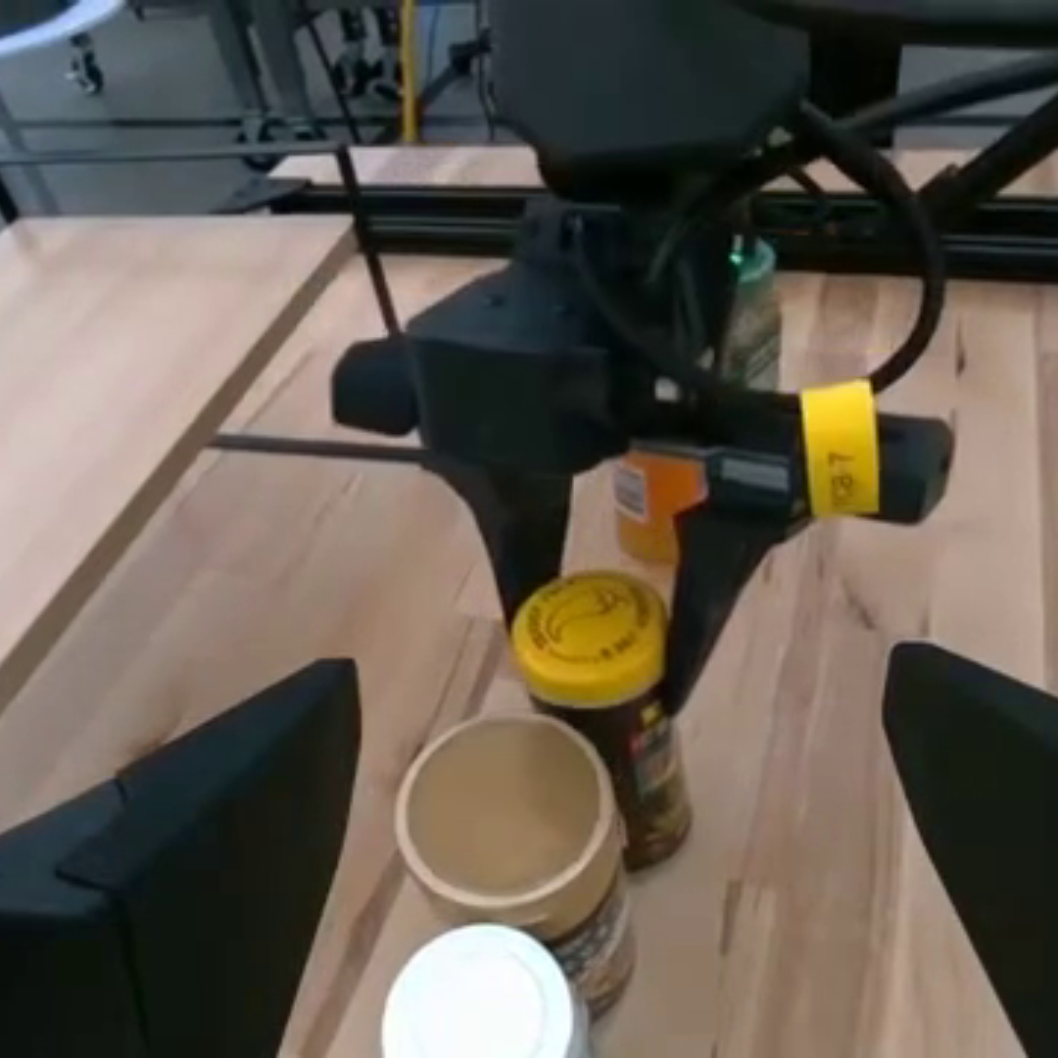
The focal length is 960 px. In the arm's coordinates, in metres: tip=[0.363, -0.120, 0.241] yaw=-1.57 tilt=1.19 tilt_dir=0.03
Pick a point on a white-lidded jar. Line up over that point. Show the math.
White-lidded jar: at (480, 997)
Going straight down, the gripper lands: below the image
Error right in the image ≈ -0.034 m
Error up in the image ≈ 0.025 m
Image right, in the arm's axes = (cos(yaw), sin(yaw)) = (cos(-1.57), sin(-1.57)) = (0.001, -1.000)
Image up, in the arm's axes = (-sin(yaw), cos(yaw)) = (1.000, 0.001)
Move = error right × image right + error up × image up = -0.034 × (0.001, -1.000) + 0.025 × (1.000, 0.001) = (0.025, 0.034) m
New position = tip + move = (0.363, -0.120) + (0.025, 0.034) = (0.388, -0.086) m
Length of the move = √(0.025² + 0.034²) = 0.042 m
Already lined up (within 0.02 m)? 0.042 ≥ 0.02, so no
